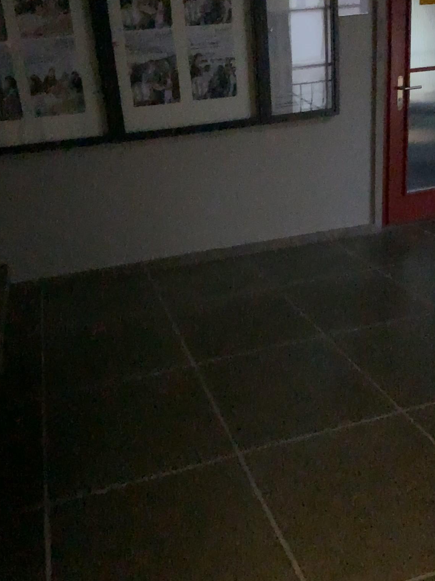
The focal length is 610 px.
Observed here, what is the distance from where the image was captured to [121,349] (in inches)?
121

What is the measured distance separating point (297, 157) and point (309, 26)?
2.78 feet

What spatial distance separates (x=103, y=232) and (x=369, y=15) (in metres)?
2.26

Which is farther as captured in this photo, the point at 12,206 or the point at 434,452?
the point at 12,206

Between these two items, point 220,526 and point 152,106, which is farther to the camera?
point 152,106

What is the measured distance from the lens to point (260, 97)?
3.91m

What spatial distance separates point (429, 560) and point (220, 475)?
2.36 feet

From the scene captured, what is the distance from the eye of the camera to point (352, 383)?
8.54 feet

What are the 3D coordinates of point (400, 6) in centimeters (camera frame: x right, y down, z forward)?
(123, -191, 396)

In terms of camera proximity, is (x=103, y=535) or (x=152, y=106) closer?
(x=103, y=535)

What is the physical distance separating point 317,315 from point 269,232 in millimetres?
1142

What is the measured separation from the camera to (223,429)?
7.79 feet

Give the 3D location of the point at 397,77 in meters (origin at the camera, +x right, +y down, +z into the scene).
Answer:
(1.25, -1.47, 4.09)

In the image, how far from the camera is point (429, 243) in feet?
13.5

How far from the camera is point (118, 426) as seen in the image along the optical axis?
8.09 feet

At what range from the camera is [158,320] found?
335 cm

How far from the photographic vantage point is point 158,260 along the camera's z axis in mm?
4099

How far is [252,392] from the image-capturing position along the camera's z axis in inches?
103

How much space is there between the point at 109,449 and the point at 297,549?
33.3 inches

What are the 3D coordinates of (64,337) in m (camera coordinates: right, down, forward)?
(-0.82, 0.25, 3.26)

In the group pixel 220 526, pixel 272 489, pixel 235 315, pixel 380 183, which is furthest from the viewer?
pixel 380 183

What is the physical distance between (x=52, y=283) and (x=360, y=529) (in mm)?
2670

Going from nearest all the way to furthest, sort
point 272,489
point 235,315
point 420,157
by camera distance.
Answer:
point 272,489 → point 235,315 → point 420,157
